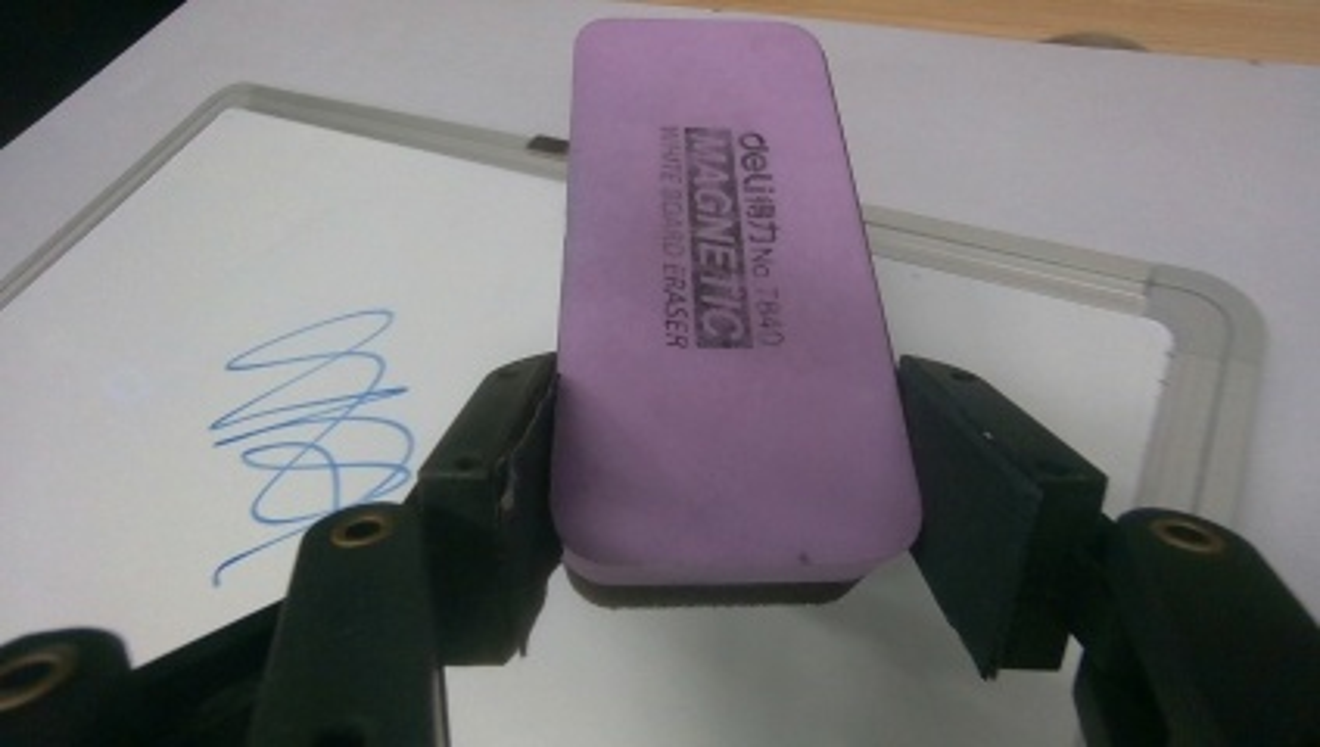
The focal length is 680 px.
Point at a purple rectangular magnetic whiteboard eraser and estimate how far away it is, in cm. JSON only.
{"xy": [736, 477], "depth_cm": 8.6}
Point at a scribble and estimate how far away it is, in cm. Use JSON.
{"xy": [331, 452], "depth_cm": 21.2}
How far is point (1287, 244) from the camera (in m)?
0.183
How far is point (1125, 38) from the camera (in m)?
0.266
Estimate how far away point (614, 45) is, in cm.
14.0
